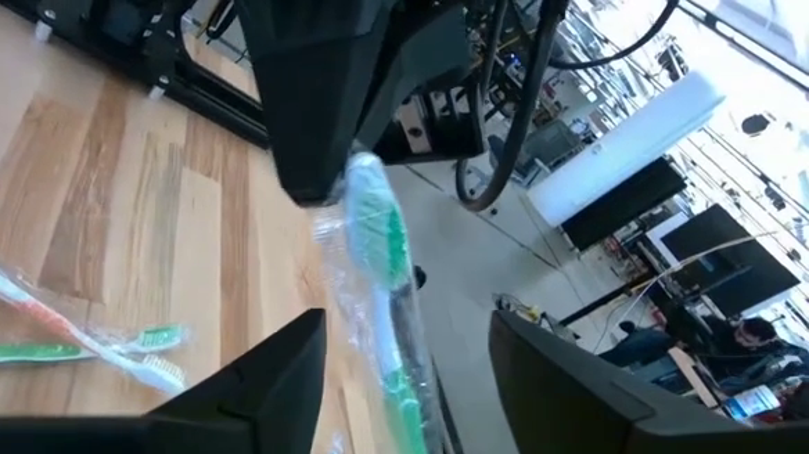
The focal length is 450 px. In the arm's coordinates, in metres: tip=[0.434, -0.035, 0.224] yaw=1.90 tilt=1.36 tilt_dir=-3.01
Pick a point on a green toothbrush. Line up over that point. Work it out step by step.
Green toothbrush: pixel (376, 227)
Spot straight below the gripper: (404, 330)
Error right in the image ≈ -0.022 m
Error up in the image ≈ 0.007 m
Image right, in the arm's axes = (cos(yaw), sin(yaw)) = (cos(1.90), sin(1.90)) = (-0.323, 0.946)
Image up, in the arm's axes = (-sin(yaw), cos(yaw)) = (-0.946, -0.323)
Move = error right × image right + error up × image up = -0.022 × (-0.323, 0.946) + 0.007 × (-0.946, -0.323) = (0.000, -0.023) m
Goal = tip + move = (0.434, -0.035) + (0.000, -0.023) = (0.434, -0.058) m
Length of the move = √(0.000² + (-0.023)²) = 0.023 m
Lined up to begin with (within 0.02 m)? 0.023 ≥ 0.02, so no
